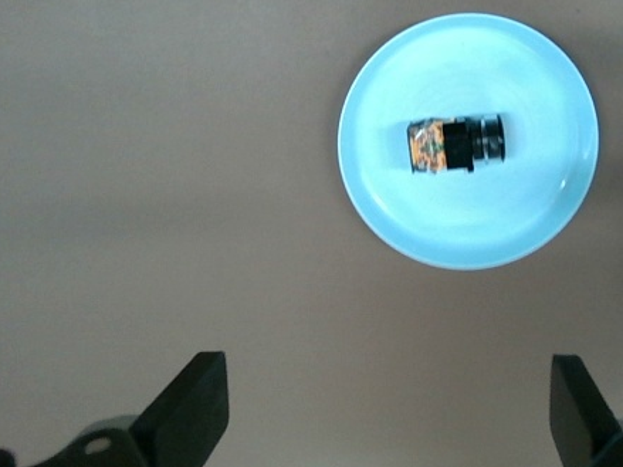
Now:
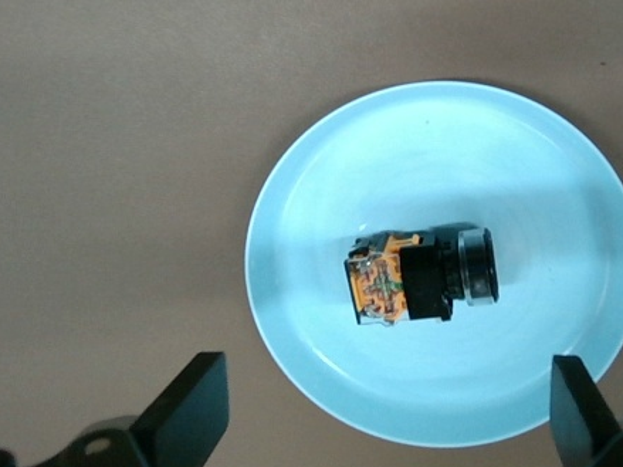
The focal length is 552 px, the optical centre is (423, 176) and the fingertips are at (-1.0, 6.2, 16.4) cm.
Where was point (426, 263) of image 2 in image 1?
[460, 132]
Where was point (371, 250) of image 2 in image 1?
[423, 123]
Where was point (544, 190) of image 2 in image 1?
[536, 92]
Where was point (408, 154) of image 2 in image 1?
[448, 65]
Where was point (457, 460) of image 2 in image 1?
[470, 284]
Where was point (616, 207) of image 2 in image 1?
[583, 104]
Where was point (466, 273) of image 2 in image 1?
[485, 140]
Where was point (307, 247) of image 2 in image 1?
[377, 128]
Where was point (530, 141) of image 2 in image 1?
[528, 58]
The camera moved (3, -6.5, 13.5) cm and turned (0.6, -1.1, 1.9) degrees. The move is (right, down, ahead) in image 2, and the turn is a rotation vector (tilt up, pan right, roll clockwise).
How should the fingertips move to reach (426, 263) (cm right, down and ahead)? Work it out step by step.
In image 1: (460, 132)
Lens distortion: small
With the camera's turn undone = (460, 132) rotated by (-0.6, 1.1, -1.9) degrees = (469, 136)
Shift in y = 136 − 263 = -127 px
Pixels from centre = 136 − 176 = -40 px
Depth = (focal length × move down − pixels from centre × move ahead) ÷ shift = (552 × (-6.5) − (-40) × 13.5) ÷ (-127) = (-3588 − (-540)) ÷ (-127) = -3048 ÷ (-127) = 24.0 cm
Right of the camera = (x − centre x) × depth ÷ focal length = (426 − 423) × 24.0 ÷ 552 = 0.1 cm
Down from the camera = (y − centre y) × depth ÷ focal length = (263 − 176) × 24.0 ÷ 552 = 3.8 cm
From the fingertips = (right, down, depth) − fingertips = (0.1, 3.8, 24.0) − (-1.0, 6.2, 16.4) = (1.1, -2.4, 7.6) cm
Between the fingers? no
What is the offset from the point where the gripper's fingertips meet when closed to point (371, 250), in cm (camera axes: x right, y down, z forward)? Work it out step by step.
In image 1: (423, 123)
Lens distortion: small
With the camera's turn undone = (423, 123) rotated by (-0.6, 1.1, -1.9) degrees = (432, 129)
Shift in y = 129 − 250 = -121 px
Pixels from centre = 129 − 176 = -47 px
Depth = (focal length × move down − pixels from centre × move ahead) ÷ shift = (552 × (-6.5) − (-47) × 13.5) ÷ (-121) = (-3588 − (-634.5)) ÷ (-121) = -2953.5 ÷ (-121) = 24.4 cm
Right of the camera = (x − centre x) × depth ÷ focal length = (371 − 423) × 24.4 ÷ 552 = -2.3 cm
Down from the camera = (y − centre y) × depth ÷ focal length = (250 − 176) × 24.4 ÷ 552 = 3.3 cm
From the fingertips = (right, down, depth) − fingertips = (-2.3, 3.3, 24.4) − (-1.0, 6.2, 16.4) = (-1.3, -2.9, 8.0) cm
Between the fingers? no
